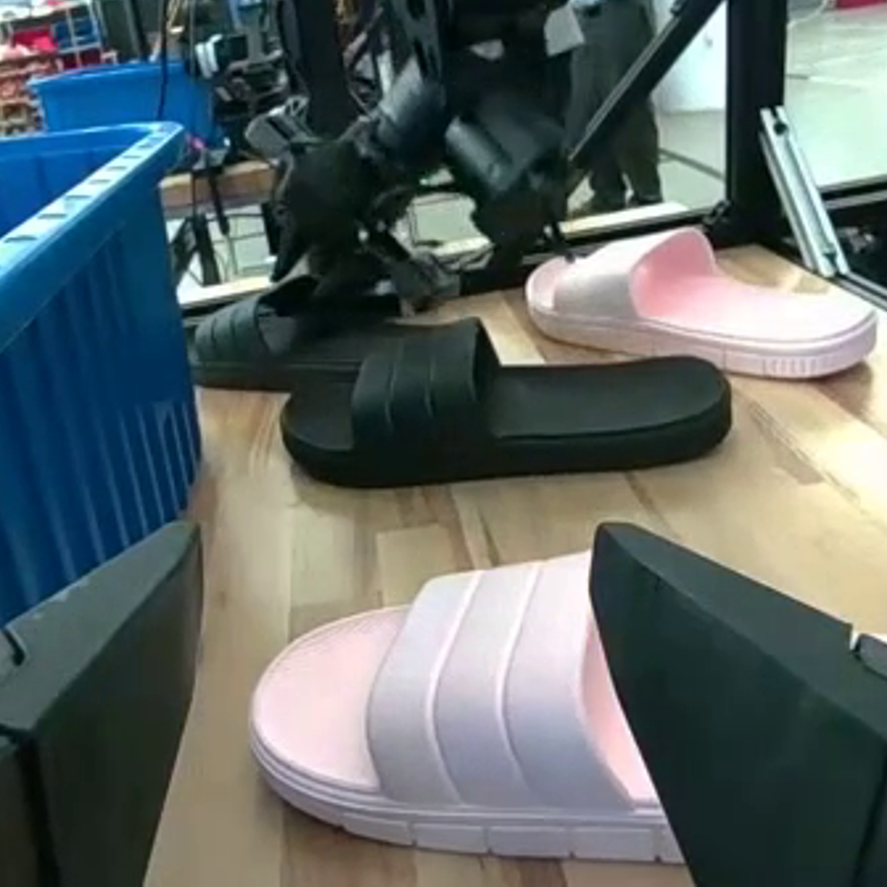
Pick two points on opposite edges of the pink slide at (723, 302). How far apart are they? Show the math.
Physical span ≈ 22.0 cm
Opposite edges: (536, 270), (874, 328)
Span in pixels = √((874 − 536)² + (328 − 270)²) = 343 px
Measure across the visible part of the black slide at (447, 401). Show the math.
Physical span ≈ 25.3 cm
Opposite edges: (283, 414), (725, 381)
Span in pixels = √((725 − 283)² + (414 − 381)²) = 443 px
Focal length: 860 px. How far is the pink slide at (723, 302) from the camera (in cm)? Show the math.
Depth = focal length × physical span / span in pixels = 860 × 22.0 / 343 = 55.2 cm
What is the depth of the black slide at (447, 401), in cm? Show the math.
Depth = focal length × physical span / span in pixels = 860 × 25.3 / 443 = 49.1 cm
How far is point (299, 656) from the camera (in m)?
0.322
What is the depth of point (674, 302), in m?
0.547
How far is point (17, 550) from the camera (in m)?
0.256
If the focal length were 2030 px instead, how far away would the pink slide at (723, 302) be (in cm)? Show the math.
Depth = focal length × physical span / span in pixels = 2030 × 22.0 / 343 = 130.2 cm
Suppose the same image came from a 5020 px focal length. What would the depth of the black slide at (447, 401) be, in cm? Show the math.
Depth = focal length × physical span / span in pixels = 5020 × 25.3 / 443 = 286.7 cm
